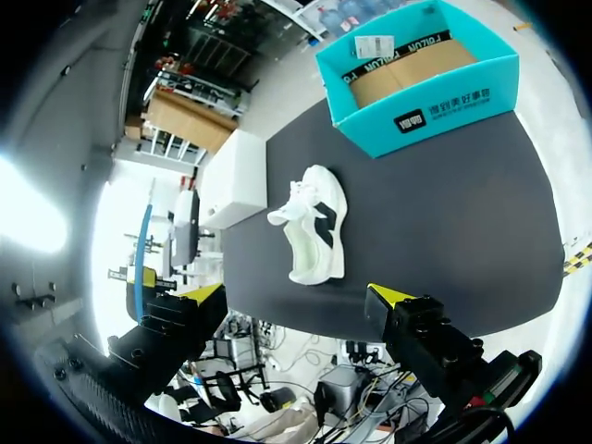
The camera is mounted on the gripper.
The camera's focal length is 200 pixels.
### How far off is the table at (445, 214) from the white box at (235, 176)?
598 mm

### How far is the shoebox at (435, 101) from the shoe at (310, 228)?
343 mm

### Give me the depth of the shoebox at (435, 101).
220 mm

